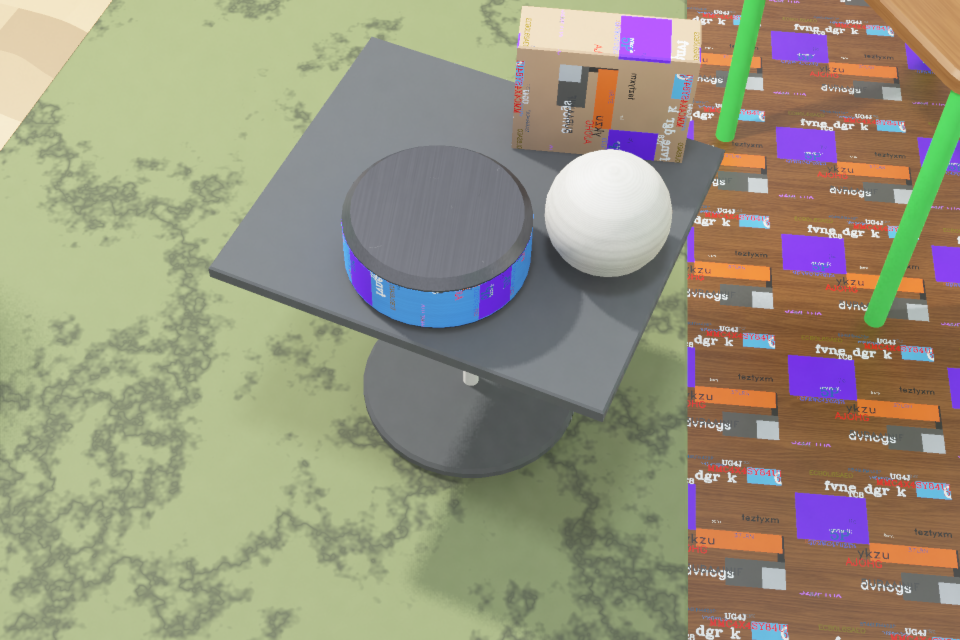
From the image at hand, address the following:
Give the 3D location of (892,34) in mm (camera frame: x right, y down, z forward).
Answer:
(655, -453, 2349)

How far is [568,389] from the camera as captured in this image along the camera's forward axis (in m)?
0.639

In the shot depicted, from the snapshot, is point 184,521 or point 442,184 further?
point 184,521

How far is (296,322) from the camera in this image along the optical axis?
0.847 m

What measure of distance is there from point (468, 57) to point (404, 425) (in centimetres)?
29.7

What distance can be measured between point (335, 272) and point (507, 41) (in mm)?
367

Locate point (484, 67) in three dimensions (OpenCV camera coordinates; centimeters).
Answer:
(0.3, -16.7, 97.6)

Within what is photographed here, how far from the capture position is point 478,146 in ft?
2.373

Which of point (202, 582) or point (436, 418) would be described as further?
point (436, 418)

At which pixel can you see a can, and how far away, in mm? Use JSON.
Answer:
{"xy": [437, 236], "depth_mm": 643}

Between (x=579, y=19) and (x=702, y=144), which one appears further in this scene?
(x=702, y=144)

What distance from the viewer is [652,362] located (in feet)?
2.743

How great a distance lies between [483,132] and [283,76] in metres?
0.279

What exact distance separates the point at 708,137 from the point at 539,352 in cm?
161.2

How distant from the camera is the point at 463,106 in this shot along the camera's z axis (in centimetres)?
73.9

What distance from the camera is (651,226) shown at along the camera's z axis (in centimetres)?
64.0

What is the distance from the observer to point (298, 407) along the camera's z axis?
2.666ft

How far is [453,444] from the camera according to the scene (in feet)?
2.596
